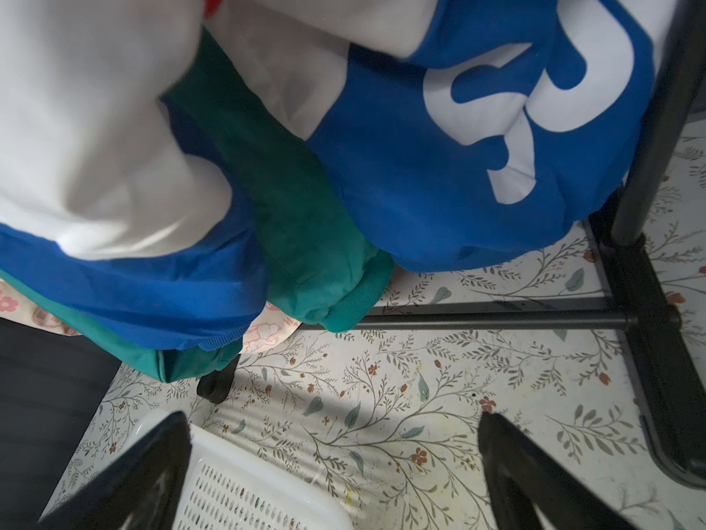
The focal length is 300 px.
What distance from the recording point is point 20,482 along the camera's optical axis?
21.24 inches

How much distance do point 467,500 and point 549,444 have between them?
0.092 meters

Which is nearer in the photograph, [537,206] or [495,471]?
[495,471]

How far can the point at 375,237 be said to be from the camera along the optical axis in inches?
7.86

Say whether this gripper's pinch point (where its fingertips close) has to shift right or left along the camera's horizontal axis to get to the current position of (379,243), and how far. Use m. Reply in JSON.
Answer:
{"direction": "right", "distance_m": 0.021}

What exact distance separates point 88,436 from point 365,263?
710 mm

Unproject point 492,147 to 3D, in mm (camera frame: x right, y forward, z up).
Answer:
(90, 196, 71)

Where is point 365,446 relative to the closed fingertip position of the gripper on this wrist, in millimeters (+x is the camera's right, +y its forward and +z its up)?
(18, 261, -151)

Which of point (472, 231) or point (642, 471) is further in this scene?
point (642, 471)

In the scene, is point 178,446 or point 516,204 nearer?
point 178,446

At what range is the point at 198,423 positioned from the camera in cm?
47.9

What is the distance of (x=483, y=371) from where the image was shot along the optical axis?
0.348 metres

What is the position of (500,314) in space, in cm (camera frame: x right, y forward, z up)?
(16.4, 34.3, -5.1)

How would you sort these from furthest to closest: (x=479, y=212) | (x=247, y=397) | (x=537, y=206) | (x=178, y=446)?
1. (x=247, y=397)
2. (x=537, y=206)
3. (x=479, y=212)
4. (x=178, y=446)

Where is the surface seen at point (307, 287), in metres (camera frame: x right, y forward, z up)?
(-0.041, 0.263, -0.019)

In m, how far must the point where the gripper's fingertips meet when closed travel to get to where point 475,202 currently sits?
0.149

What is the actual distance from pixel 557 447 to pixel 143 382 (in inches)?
27.48

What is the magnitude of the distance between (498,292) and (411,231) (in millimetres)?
252

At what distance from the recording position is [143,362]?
0.214 metres

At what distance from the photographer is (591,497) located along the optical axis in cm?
6.5

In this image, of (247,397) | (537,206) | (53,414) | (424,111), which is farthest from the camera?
(53,414)

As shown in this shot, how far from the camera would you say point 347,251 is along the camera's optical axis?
0.258m

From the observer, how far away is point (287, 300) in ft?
0.868

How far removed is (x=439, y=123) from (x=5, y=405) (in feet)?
2.800

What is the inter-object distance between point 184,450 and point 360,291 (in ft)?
0.729

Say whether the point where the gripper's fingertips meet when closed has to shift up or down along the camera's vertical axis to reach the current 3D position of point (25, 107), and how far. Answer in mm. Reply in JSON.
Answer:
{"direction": "up", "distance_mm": 75}

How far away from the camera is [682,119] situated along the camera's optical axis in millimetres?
215
